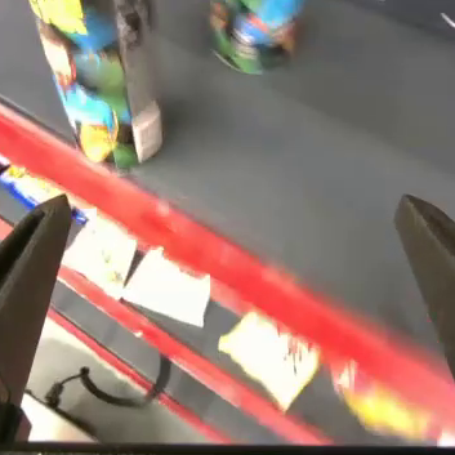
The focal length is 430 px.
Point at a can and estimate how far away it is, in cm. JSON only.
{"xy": [253, 16], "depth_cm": 32.2}
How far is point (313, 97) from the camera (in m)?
0.347
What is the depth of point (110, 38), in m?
0.210
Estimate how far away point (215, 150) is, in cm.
31.6
